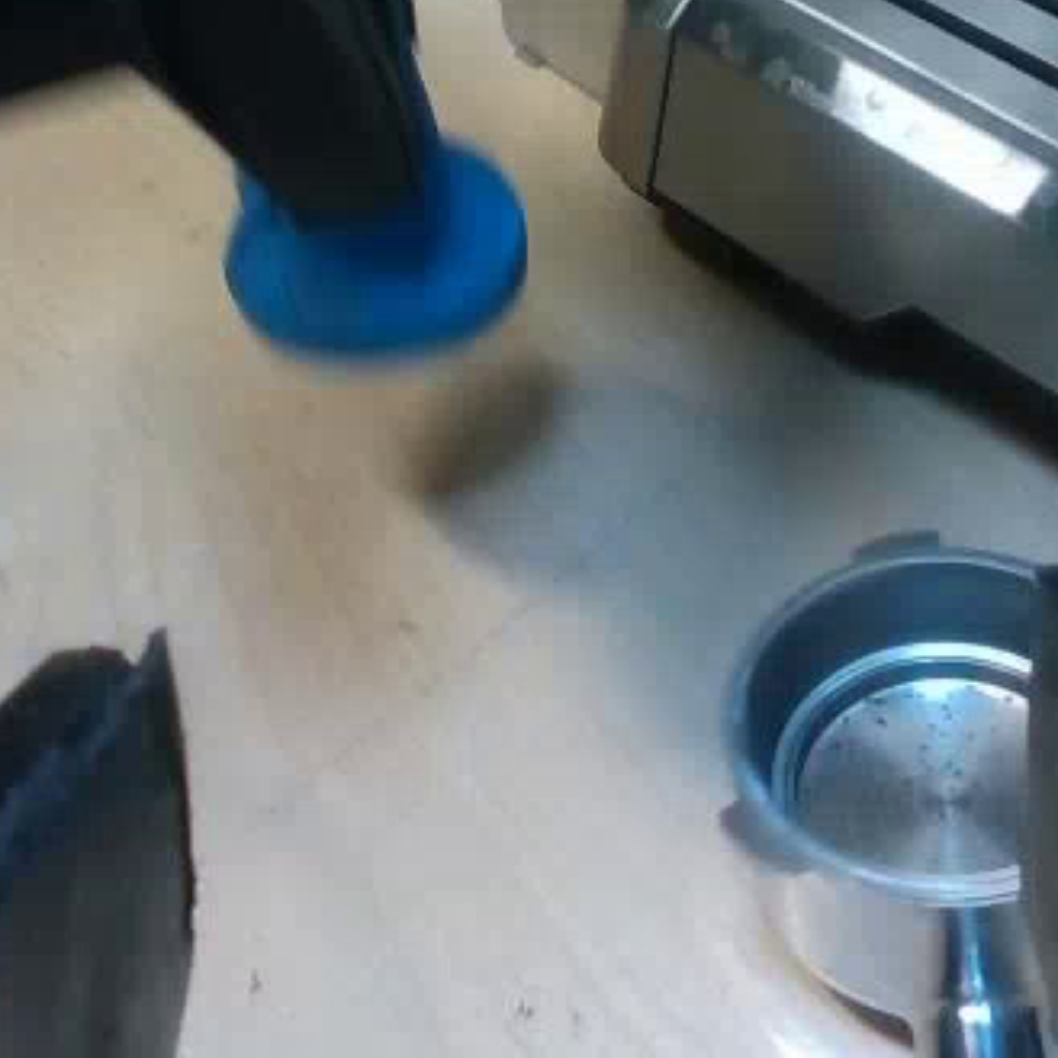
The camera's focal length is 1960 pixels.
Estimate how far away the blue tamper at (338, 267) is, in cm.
31.5
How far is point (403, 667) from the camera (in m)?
0.330
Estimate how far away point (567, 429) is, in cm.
36.5
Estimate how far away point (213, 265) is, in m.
0.408
